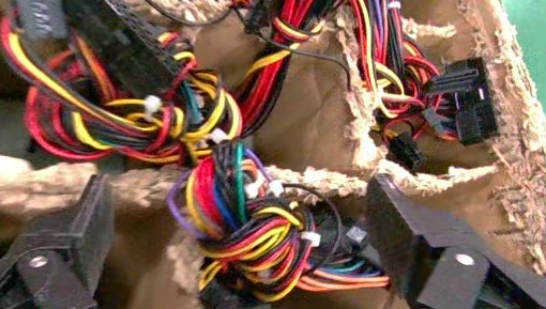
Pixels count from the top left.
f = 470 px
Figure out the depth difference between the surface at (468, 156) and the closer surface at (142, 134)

about 5.0 inches

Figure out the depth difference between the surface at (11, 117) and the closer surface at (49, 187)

about 4.0 inches

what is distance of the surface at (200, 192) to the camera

about 6.7 inches

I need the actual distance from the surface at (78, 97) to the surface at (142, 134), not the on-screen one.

about 1.0 inches

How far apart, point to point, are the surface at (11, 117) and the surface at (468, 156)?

about 10.6 inches

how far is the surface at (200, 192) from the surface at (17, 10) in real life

about 3.6 inches

